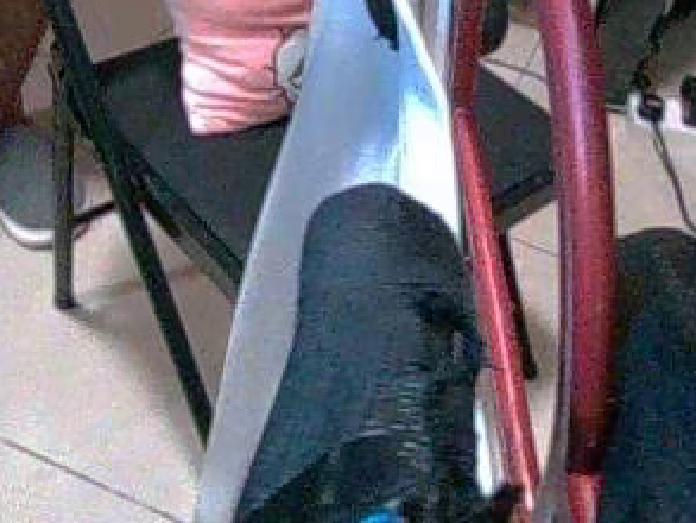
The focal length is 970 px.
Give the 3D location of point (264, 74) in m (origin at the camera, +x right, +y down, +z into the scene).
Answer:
(-0.073, -0.168, 0.861)

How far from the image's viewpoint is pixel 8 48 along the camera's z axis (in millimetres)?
1182

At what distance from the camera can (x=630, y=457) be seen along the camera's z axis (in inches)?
2.71

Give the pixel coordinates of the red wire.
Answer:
(564,160)

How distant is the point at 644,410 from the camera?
6.9 cm

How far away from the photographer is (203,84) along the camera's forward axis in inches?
33.89

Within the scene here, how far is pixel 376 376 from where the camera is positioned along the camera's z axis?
0.225 feet

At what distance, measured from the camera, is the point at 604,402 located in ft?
0.244

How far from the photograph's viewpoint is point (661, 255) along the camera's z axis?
0.256ft

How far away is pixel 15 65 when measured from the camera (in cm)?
120.5

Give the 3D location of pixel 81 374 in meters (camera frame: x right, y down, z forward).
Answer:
(-0.292, 0.122, 1.121)
